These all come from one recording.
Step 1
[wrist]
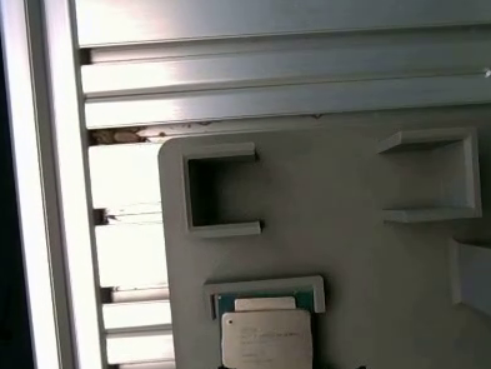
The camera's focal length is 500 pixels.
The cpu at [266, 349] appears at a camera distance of 23 centimeters.
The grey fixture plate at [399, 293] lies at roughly 24 centimeters from the camera.
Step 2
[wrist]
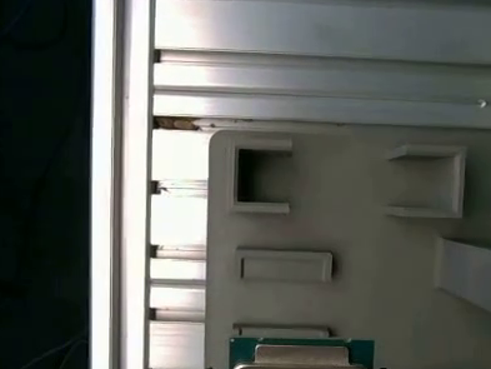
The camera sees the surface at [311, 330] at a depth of 29 centimeters.
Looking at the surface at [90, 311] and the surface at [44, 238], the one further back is the surface at [44, 238].
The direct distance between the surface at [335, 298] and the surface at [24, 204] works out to 103 centimeters.
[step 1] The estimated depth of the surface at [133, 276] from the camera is 25 centimeters.
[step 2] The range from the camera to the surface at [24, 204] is 116 centimeters.
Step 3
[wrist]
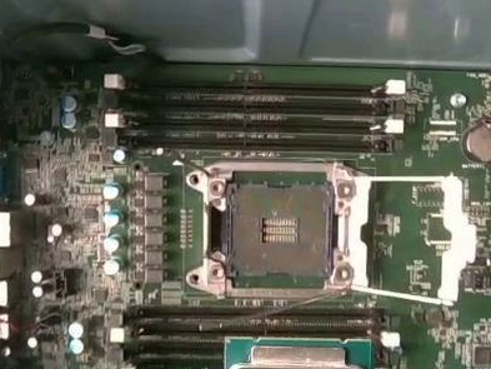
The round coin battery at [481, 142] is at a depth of 27 centimeters.
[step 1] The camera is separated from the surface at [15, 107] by 25 centimeters.
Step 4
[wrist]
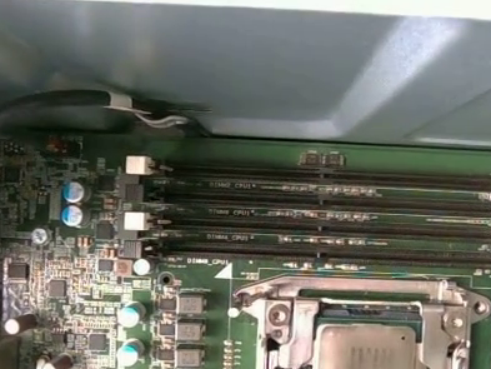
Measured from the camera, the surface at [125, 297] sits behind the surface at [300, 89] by 5 centimeters.
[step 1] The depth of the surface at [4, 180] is 110 centimeters.
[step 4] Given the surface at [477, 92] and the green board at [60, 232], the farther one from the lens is the green board at [60, 232].
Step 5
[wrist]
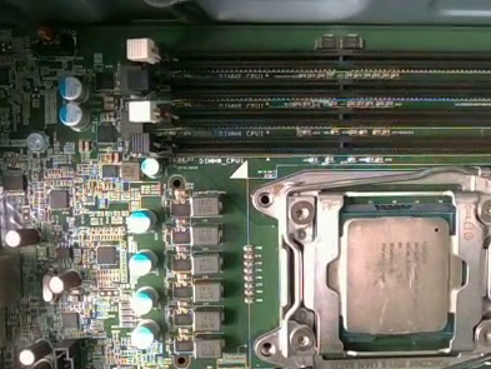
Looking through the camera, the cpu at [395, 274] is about 18 centimeters away.
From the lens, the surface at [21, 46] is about 19 centimeters away.
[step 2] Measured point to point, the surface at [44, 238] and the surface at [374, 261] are 102 centimeters apart.
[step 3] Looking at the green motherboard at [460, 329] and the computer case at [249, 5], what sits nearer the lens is the computer case.
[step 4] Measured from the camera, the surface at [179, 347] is 19 centimeters away.
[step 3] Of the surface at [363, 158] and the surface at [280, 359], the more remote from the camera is the surface at [363, 158].
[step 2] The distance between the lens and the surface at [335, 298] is 30 centimeters.
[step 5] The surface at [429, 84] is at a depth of 18 centimeters.
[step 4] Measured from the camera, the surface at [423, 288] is 19 centimeters away.
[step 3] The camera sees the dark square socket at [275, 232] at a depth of 28 centimeters.
